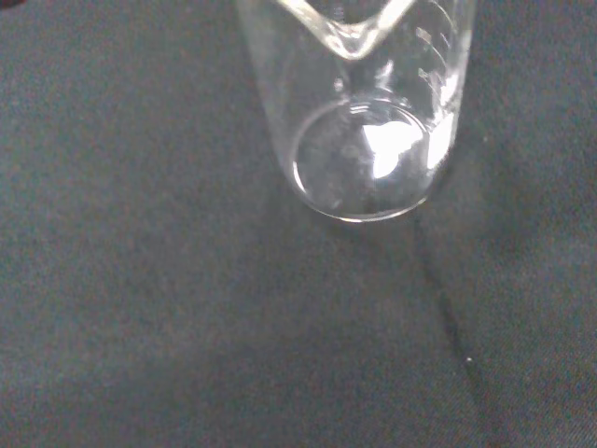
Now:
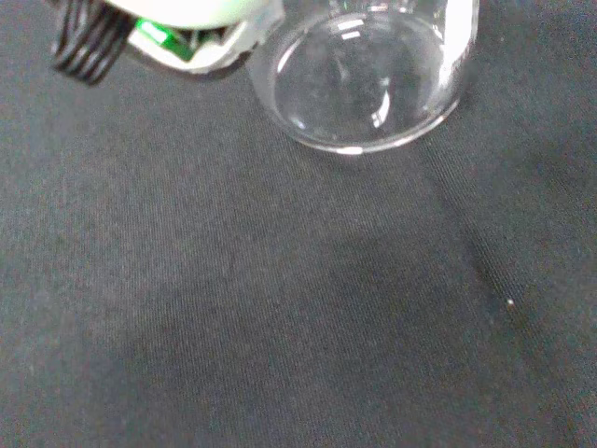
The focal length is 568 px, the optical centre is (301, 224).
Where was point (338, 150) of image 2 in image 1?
[341, 218]
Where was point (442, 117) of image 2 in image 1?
[426, 197]
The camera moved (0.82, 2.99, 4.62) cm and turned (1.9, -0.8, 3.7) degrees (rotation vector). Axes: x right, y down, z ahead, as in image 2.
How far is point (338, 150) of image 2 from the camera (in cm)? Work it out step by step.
Match in image 1: (341, 218)
Lens distortion: small
Corrected for the turn = (341, 218) rotated by (-1.9, 0.8, -3.7) degrees = (349, 234)
Disparity in y = 234 - 150 = 84 px
Pixels from centre = 234 - 224 = 10 px
Depth = (focal length * move down - pixels from centre * move ahead) / disparity = (568 * 2.99 - 10 * 4.62) / 84 = (1698.32 - 46.2) / 84 = 1652.12 / 84 = 19.7 cm
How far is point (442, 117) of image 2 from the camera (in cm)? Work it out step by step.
Match in image 1: (426, 197)
Lens distortion: small
Corrected for the turn = (426, 197) rotated by (-1.9, 0.8, -3.7) degrees = (433, 208)
Disparity in y = 208 - 117 = 91 px
Pixels from centre = 208 - 224 = -16 px
Depth = (focal length * move down - pixels from centre * move ahead) / disparity = (568 * 2.99 - (-16) * 4.62) / 91 = (1698.32 - (-73.92)) / 91 = 1772.24 / 91 = 19.5 cm
